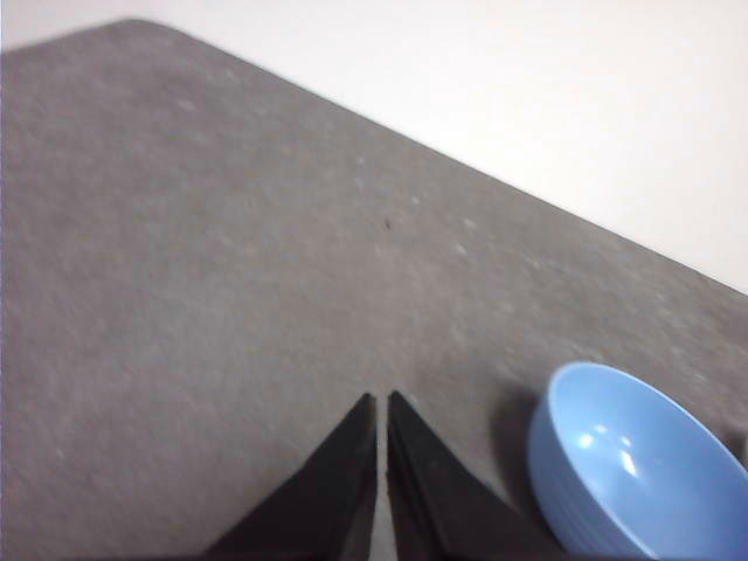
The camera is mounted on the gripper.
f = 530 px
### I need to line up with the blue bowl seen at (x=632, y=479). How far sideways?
147mm to the right

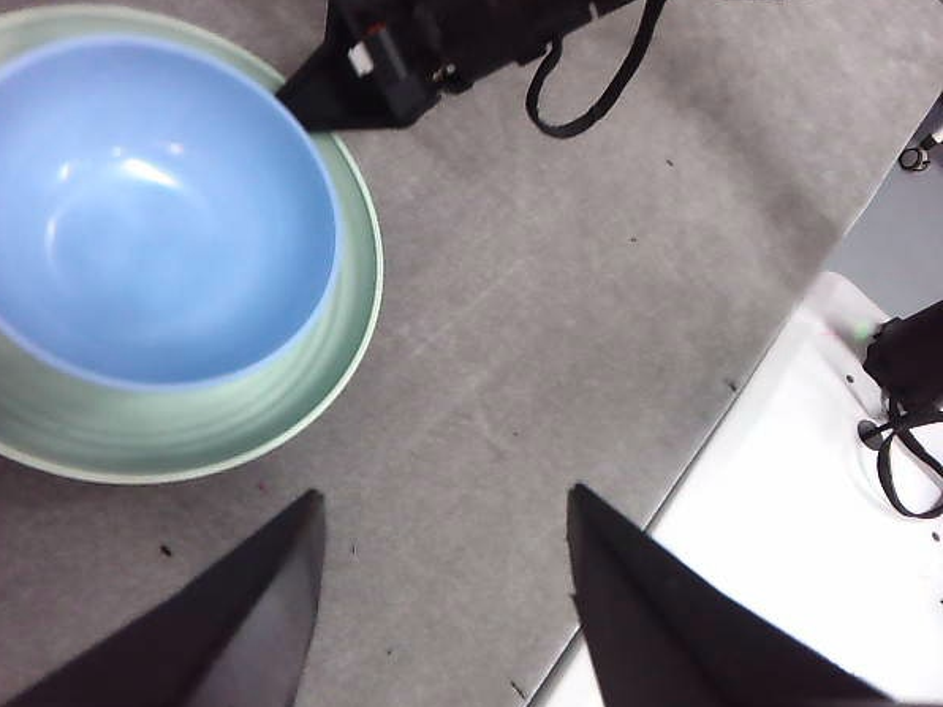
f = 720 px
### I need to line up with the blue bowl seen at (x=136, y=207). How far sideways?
128mm to the left

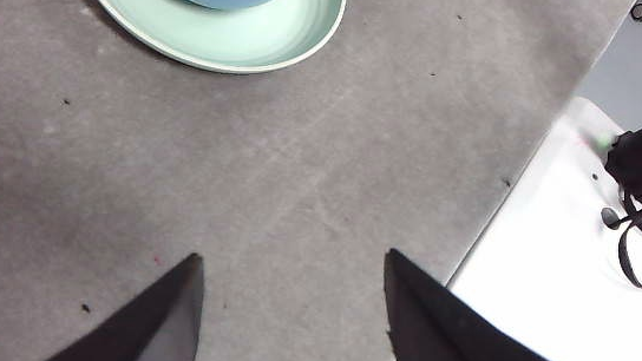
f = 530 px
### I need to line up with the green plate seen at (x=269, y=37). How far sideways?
20mm to the left

